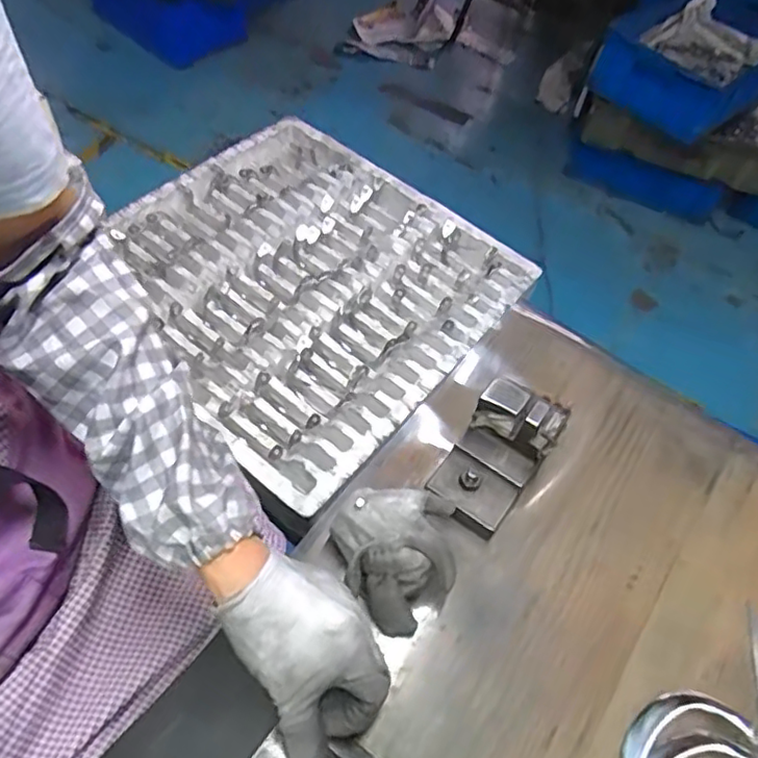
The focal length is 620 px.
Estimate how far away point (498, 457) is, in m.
0.445
